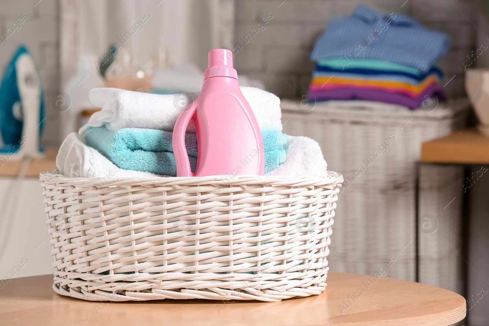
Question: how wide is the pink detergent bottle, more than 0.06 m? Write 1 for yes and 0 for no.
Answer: 1

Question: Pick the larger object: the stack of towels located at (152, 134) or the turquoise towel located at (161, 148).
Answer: the stack of towels

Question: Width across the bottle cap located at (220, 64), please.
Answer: 0.05 m

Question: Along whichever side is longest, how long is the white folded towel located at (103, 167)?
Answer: 0.45 m

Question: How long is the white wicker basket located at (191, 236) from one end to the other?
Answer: 0.43 m

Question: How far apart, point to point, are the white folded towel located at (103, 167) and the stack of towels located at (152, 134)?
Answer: 0.10 m

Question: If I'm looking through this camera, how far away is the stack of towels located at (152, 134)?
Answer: 1.20 m

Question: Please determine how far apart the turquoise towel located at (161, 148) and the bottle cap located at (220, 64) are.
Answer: 0.17 m

